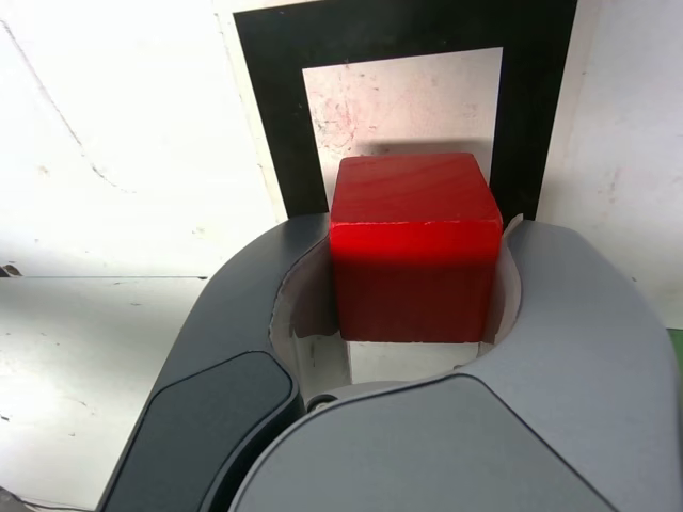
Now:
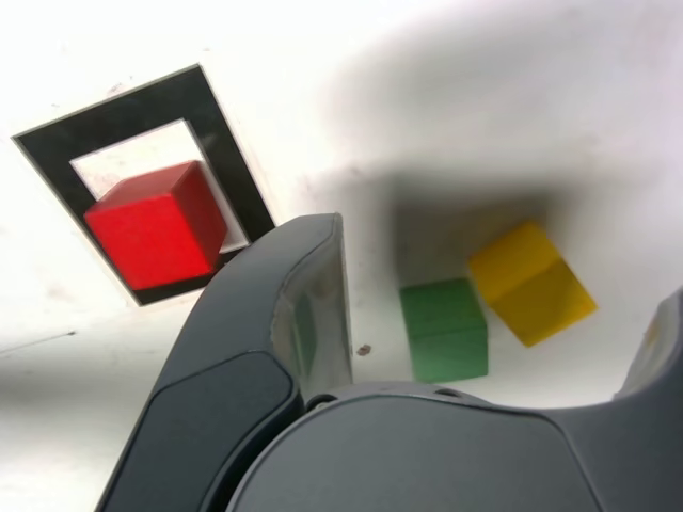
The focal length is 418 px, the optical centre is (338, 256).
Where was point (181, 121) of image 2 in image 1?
[500, 51]
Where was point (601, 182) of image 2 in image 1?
out of view
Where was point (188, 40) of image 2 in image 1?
out of view
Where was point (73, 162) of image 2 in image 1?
[307, 71]
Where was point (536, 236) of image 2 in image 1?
out of view
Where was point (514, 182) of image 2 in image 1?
out of view
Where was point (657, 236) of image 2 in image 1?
out of view
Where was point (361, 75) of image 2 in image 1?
out of view
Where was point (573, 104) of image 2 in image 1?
out of view
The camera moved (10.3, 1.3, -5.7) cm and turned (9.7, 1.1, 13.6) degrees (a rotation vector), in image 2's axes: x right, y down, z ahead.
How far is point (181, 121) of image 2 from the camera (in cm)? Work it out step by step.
In image 1: (500, 51)
Lens distortion: small
With the camera's turn undone = (500, 51) rotated by (-9.7, -1.1, -13.6) degrees = (439, 105)
Parallax in x = 439 - 181 = 258 px
Pixels from centre = 439 - 338 = 101 px
Depth = (focal length × move right - pixels from centre × move ahead) / parallax = (418 × 10.3 - 101 × (-5.7)) / 258 = (4305.4 - (-575.7)) / 258 = 4881.1 / 258 = 18.9 cm
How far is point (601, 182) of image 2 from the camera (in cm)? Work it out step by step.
In image 1: out of view, so can't triangulate
Depth ≈ 20.8 cm
